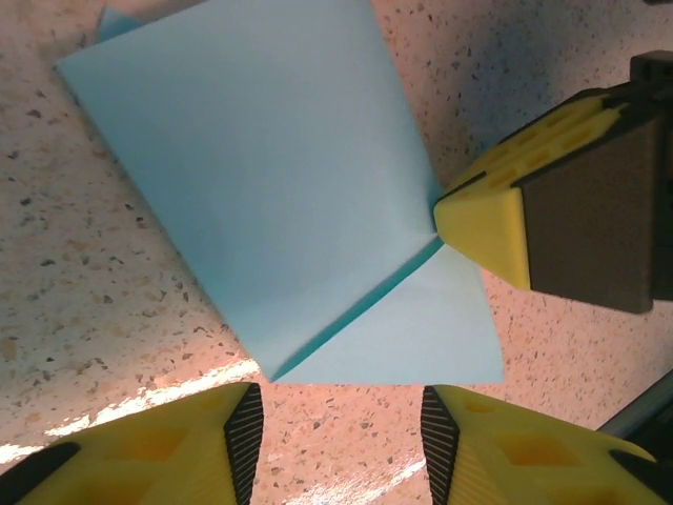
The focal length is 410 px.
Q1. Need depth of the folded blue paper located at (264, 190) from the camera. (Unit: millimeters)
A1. 130mm

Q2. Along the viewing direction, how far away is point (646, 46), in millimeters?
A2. 241mm

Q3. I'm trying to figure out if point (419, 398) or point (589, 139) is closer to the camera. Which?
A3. point (589, 139)

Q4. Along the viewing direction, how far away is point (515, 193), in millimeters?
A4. 117mm

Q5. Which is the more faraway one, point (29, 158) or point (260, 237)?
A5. point (260, 237)

